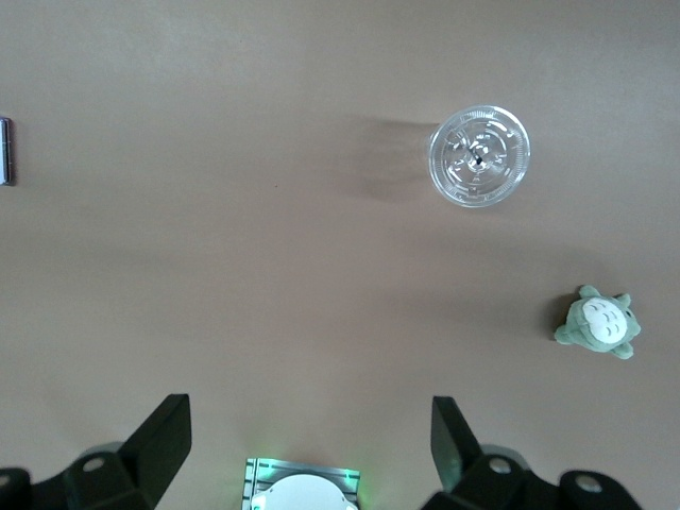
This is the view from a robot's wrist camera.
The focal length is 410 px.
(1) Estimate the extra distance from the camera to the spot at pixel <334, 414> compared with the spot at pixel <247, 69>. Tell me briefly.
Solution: The spot at pixel <334, 414> is farther by 16.4 centimetres.
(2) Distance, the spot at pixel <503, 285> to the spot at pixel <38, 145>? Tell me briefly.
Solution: Roughly 66.3 centimetres in a straight line.
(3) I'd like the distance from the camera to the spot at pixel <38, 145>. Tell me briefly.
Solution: The depth is 53.4 centimetres.
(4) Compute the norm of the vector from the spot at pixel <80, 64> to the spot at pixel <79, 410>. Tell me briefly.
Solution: Best guess: 53.0 centimetres.
